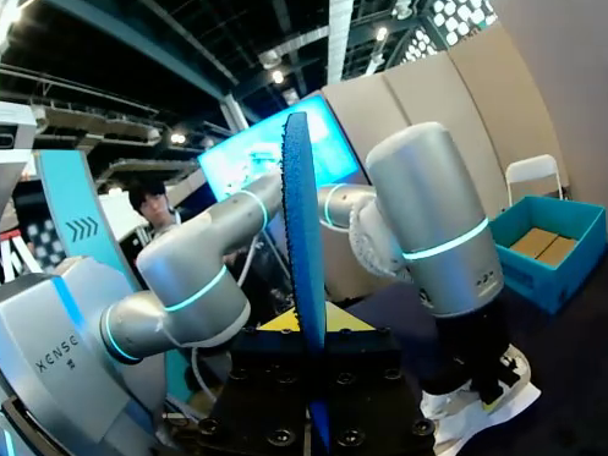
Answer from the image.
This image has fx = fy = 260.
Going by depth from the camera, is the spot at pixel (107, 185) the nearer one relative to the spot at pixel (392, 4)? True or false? false
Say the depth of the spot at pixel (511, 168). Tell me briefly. It's about 1.35m away.
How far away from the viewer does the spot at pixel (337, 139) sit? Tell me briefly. Roughly 1.79m.
